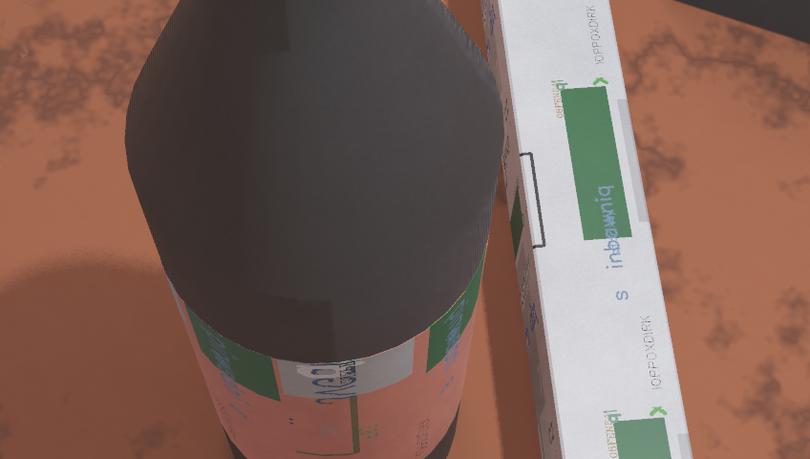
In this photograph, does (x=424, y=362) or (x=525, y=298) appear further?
(x=525, y=298)

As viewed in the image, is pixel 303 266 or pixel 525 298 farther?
pixel 525 298

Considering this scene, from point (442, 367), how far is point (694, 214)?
0.176 m

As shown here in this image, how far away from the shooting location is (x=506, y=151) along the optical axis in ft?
1.507

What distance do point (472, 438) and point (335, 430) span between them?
11.2 cm

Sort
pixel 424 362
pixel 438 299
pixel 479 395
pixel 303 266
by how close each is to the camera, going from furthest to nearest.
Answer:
pixel 479 395 → pixel 424 362 → pixel 438 299 → pixel 303 266

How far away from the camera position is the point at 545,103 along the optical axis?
1.429 feet

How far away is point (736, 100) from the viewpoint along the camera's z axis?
0.487 m

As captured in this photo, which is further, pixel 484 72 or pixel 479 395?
pixel 479 395

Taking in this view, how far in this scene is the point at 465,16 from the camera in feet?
1.645

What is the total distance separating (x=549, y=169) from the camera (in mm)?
425

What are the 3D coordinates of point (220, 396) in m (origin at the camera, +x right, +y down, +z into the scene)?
(-0.048, 0.043, 0.344)

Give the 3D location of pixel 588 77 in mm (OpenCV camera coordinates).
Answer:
(61, -50, 440)

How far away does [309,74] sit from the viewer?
217 mm

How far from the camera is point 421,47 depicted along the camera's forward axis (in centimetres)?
23.0

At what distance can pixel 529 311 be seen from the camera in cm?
43.2

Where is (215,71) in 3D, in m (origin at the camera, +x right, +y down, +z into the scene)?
(-0.032, -0.027, 0.223)

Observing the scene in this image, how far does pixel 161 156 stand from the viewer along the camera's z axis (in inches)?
9.71

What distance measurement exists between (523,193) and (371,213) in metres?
0.191

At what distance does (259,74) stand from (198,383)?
0.237 metres

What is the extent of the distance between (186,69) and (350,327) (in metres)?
0.065

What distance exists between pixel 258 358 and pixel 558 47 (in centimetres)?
19.9

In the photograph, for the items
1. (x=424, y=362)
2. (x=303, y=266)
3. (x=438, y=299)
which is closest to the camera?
(x=303, y=266)
